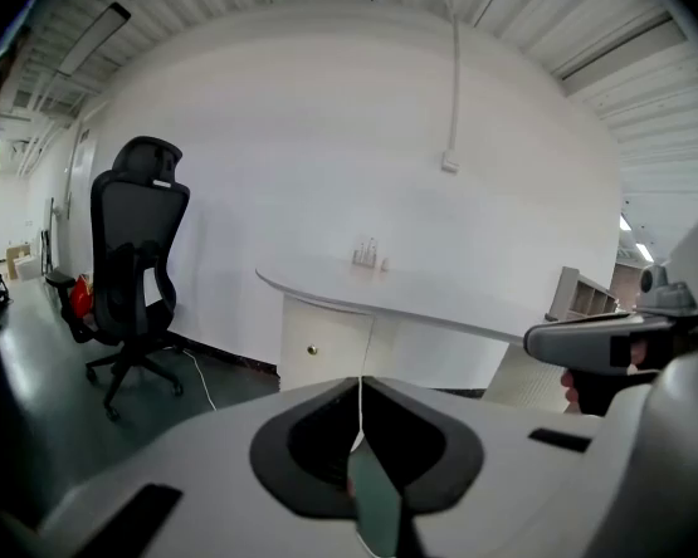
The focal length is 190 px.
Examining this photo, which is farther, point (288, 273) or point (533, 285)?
point (533, 285)

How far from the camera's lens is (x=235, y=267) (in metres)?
0.912

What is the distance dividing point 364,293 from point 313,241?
1.759ft

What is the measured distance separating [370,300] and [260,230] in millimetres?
744

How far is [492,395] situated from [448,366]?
0.419m

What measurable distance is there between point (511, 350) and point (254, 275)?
1145 mm

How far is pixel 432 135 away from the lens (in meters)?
0.760

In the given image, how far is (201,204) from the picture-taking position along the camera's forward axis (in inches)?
33.59

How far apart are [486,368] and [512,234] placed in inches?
32.31

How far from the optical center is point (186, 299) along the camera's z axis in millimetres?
960

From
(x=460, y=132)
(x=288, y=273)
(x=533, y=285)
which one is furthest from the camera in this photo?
(x=533, y=285)

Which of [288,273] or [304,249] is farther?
[304,249]

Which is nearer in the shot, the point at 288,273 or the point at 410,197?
the point at 288,273

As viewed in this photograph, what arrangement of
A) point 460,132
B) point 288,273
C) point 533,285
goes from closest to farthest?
1. point 288,273
2. point 460,132
3. point 533,285

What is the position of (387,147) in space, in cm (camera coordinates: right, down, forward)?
(17.7, -61.9, 78.3)

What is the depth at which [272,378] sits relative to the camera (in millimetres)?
993

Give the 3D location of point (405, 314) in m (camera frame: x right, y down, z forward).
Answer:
(0.108, 0.068, 0.347)

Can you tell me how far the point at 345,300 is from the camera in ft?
1.156

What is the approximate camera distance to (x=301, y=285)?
15.42 inches

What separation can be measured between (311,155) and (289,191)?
0.200 meters

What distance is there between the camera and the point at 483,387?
971 millimetres

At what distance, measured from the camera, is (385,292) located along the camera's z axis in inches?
18.19

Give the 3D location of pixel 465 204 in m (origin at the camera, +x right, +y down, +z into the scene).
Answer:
(0.575, -0.378, 0.817)
